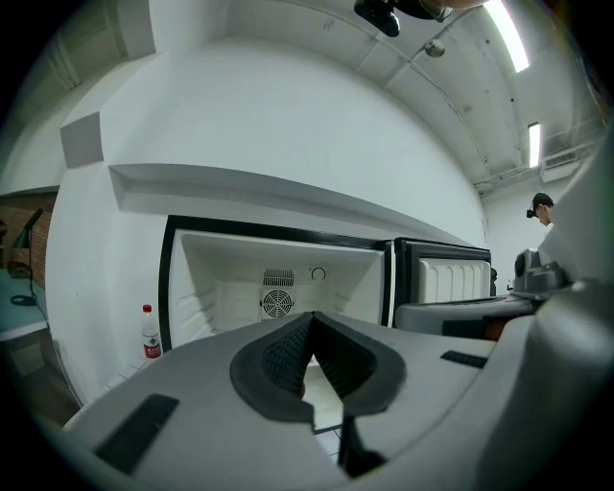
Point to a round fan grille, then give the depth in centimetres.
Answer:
x=277, y=303, 38.9 centimetres
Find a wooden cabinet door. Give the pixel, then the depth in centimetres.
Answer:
Not in view.
